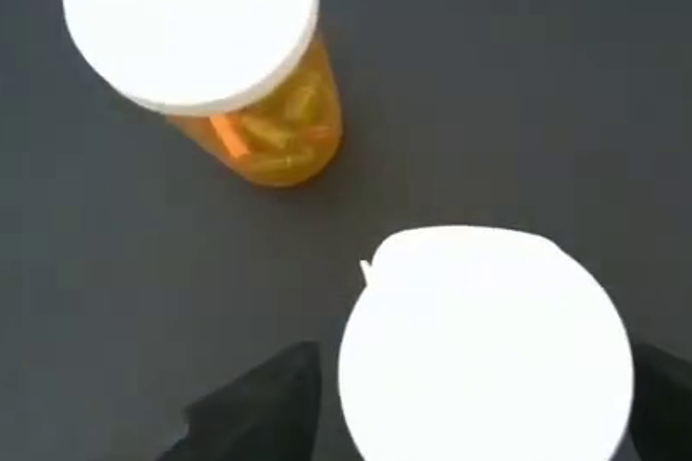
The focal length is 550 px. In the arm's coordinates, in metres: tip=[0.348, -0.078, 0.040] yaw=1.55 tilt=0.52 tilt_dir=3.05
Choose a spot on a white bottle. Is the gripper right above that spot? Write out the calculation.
White bottle: at (487, 301)
Spot straight below the gripper: (465, 368)
Gap right in the image ≈ 0.000 m
Gap up in the image ≈ 0.010 m
Image right, in the arm's axes = (cos(yaw), sin(yaw)) = (cos(1.55), sin(1.55)) = (0.021, 1.000)
Image up, in the arm's axes = (-sin(yaw), cos(yaw)) = (-1.000, 0.021)
Move = gap right · image right + gap up · image up = 0.000 · (0.021, 1.000) + 0.010 · (-1.000, 0.021) = (-0.010, 0.000) m
Goal = tip + move = (0.348, -0.078) + (-0.010, 0.000) = (0.338, -0.078) m
Distance to move = √((-0.010)² + 0.000²) = 0.010 m
Lined up (within 0.02 m)? 0.010 < 0.02, so yes
